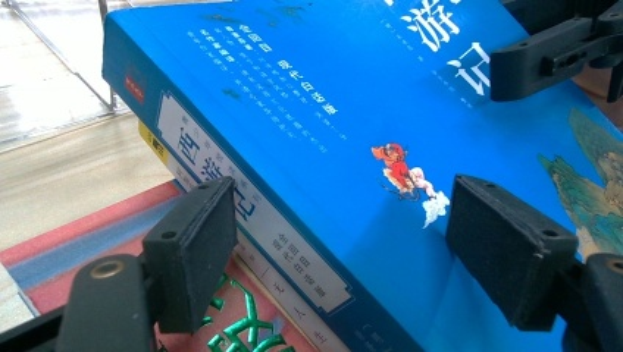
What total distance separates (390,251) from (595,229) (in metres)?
0.111

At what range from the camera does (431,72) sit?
158 mm

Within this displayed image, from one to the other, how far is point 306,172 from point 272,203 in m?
0.015

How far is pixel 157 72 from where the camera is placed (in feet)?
0.333

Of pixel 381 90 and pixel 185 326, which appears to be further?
pixel 381 90

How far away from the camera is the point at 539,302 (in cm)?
6.5

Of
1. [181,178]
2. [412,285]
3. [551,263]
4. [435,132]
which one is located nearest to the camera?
[551,263]

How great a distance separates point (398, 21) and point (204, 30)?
99mm

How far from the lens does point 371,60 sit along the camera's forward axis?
0.475 feet

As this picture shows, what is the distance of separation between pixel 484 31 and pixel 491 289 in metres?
0.151

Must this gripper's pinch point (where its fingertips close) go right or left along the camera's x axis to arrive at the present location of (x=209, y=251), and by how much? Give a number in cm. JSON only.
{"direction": "left", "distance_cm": 3.3}

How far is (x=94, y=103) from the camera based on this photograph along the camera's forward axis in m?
0.201

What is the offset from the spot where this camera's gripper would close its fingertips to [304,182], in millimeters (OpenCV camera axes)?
(-12, -6, -17)

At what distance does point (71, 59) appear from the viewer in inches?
8.42

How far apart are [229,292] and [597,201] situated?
0.180 meters

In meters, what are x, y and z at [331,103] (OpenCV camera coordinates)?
(0.007, -0.028, 0.122)

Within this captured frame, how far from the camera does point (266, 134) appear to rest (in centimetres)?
10.2

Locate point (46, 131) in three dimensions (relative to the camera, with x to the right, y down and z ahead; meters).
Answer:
(-0.150, -0.026, 0.179)

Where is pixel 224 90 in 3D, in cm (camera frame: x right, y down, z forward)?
(-2.9, -2.9, 10.6)

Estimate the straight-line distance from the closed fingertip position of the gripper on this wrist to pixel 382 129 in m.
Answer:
0.033

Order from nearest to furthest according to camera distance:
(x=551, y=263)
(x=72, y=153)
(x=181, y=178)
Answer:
(x=551, y=263)
(x=181, y=178)
(x=72, y=153)

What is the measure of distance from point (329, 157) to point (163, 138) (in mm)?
60

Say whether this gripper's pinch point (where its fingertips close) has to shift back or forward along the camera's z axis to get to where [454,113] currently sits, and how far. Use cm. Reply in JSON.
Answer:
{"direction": "forward", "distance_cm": 3.5}

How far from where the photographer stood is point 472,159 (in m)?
0.128

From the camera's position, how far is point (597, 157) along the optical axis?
179mm

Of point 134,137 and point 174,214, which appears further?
point 134,137

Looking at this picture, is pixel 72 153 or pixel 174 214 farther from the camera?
pixel 72 153
